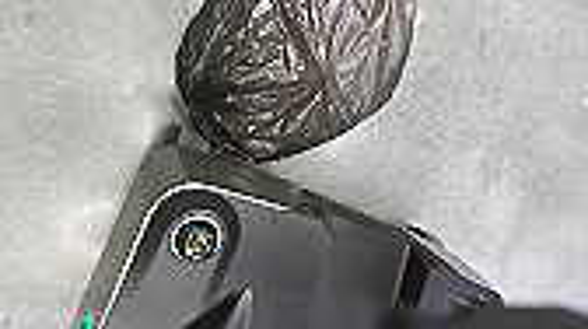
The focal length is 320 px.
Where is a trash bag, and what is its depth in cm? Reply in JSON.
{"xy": [292, 75], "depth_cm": 42.4}
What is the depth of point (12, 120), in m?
0.510
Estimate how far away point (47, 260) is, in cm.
57.4
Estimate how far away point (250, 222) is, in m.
0.368
